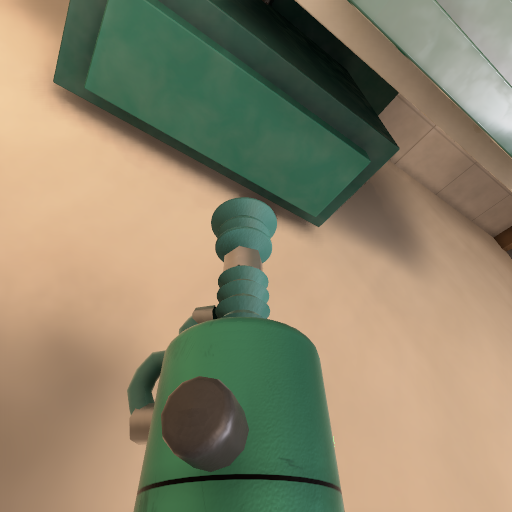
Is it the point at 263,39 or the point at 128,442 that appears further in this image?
the point at 263,39

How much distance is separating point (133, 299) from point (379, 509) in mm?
319

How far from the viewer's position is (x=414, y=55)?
0.296 m

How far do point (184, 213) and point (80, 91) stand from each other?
20.1 cm

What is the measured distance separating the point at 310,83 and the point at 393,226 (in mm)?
593

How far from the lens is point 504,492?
0.457m

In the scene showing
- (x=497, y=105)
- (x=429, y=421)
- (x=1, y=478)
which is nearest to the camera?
(x=1, y=478)

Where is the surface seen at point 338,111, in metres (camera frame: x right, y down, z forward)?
(0.111, -0.194, 0.439)

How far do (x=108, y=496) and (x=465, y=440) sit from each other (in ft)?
1.628

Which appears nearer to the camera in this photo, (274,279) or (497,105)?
(497,105)

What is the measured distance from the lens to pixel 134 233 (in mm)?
362

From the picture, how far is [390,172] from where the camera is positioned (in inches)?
51.12

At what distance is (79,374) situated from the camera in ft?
0.811

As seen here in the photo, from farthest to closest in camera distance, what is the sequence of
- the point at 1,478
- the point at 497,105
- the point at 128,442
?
the point at 497,105, the point at 128,442, the point at 1,478

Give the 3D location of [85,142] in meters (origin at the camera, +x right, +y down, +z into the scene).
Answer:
(-0.211, -0.141, 0.406)

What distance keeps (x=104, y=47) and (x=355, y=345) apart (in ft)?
1.583

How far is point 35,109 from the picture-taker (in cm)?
39.1

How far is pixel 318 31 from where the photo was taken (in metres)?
0.686

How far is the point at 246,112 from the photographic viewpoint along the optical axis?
1.339ft

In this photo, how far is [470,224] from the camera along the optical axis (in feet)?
5.304

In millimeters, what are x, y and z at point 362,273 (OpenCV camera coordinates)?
(202, 33, 619)

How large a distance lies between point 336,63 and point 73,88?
20.76 inches

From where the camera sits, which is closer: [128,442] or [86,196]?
[128,442]
